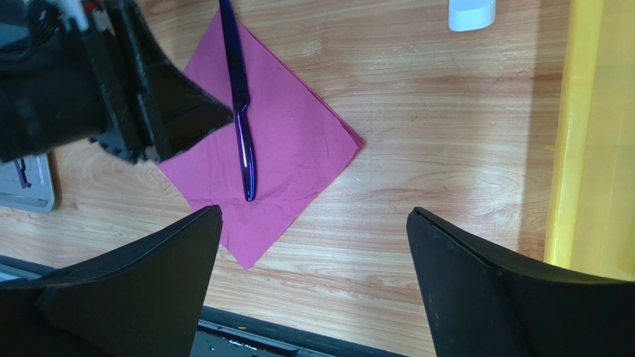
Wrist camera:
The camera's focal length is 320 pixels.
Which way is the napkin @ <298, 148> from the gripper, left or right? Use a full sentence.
The lateral correction needed for the napkin @ <298, 148> is to the left.

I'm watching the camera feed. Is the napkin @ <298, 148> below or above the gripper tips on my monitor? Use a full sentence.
In the photo, the napkin @ <298, 148> is above the gripper tips.

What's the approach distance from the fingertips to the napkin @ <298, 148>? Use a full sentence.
The remaining forward travel before the fingers are even with the napkin @ <298, 148> is 5.4 in.

